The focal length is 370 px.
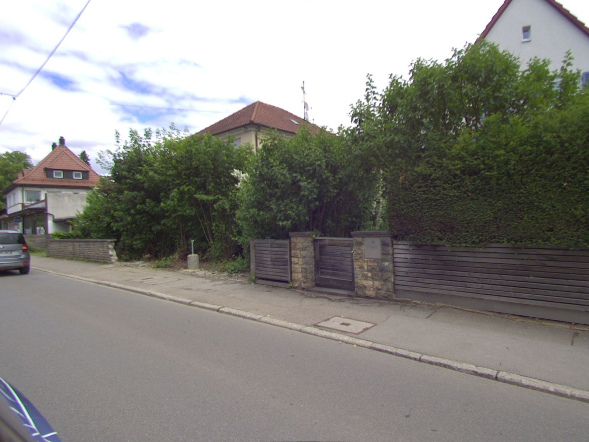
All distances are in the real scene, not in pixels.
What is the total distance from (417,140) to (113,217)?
15.5 meters

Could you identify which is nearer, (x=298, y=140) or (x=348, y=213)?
(x=298, y=140)

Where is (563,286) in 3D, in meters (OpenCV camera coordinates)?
(3.65, 0.87, 4.82)

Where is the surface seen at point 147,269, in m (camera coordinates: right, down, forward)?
(-5.07, 1.62, 12.98)

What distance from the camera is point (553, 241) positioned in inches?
194

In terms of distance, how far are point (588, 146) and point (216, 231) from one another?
11.6 metres

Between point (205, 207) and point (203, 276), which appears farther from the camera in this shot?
point (205, 207)

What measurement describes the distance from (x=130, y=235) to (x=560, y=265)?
17.7m

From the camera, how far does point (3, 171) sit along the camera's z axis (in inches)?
2341

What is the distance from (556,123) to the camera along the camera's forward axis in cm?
508

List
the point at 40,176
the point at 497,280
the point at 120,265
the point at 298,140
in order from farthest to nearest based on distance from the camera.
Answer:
the point at 40,176, the point at 120,265, the point at 298,140, the point at 497,280

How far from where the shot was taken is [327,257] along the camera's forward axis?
7812 millimetres

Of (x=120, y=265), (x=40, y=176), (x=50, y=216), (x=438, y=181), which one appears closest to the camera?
(x=438, y=181)

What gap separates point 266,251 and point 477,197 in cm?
491

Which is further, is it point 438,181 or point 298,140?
point 298,140

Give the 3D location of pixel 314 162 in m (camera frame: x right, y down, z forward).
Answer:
(0.45, -1.22, 7.88)

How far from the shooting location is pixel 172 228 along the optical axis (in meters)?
17.1

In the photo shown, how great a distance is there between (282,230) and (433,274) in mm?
4008

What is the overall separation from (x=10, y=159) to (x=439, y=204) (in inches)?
3273

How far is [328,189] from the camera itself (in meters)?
8.34

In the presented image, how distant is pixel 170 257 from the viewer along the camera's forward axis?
1546 cm

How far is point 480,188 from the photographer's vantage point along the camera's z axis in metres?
5.48

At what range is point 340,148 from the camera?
8783 millimetres
